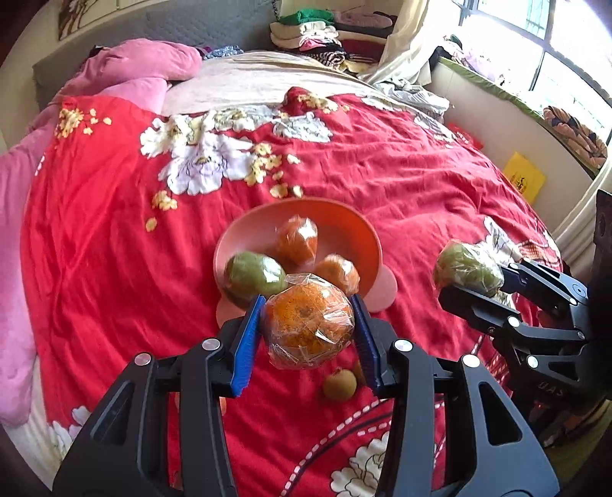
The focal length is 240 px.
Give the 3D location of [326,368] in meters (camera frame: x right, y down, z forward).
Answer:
(0.017, 0.100, 0.171)

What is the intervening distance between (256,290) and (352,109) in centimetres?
45.1

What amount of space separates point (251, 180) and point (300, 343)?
23.3 centimetres

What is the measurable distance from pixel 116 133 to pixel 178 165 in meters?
0.140

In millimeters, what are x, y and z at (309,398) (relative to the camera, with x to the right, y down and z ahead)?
(3, 120, 155)

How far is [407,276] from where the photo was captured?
0.709 feet

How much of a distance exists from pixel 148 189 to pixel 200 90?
55.7cm

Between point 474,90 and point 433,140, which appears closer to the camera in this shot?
point 433,140

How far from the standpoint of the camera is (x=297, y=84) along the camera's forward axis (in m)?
0.643

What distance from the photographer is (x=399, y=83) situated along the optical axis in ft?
4.304

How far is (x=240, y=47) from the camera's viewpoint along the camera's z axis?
4.267 ft

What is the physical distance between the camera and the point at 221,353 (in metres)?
0.074

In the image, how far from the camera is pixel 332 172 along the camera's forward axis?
1.009 ft

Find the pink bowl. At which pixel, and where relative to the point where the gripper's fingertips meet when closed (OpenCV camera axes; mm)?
[344, 229], offset (41, -51, 108)

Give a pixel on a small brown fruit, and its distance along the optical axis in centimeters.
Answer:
[339, 385], 15.3 centimeters

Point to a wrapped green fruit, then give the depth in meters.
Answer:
(252, 273), 0.182 meters

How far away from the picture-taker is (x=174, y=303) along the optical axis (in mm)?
182

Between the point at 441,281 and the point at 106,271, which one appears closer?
the point at 441,281

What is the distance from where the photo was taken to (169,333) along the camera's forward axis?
0.169 meters

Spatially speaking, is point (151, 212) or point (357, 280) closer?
point (357, 280)
